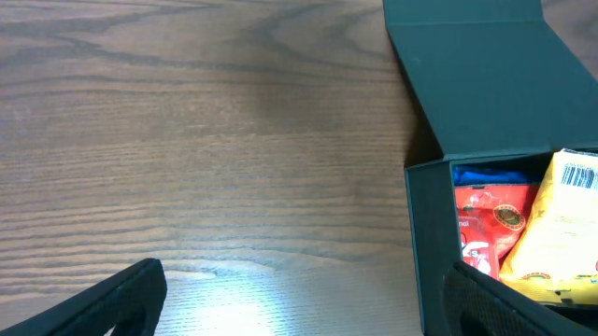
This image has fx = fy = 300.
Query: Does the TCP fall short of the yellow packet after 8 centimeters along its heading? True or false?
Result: True.
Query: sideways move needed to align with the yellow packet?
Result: Right: 23.6 centimeters.
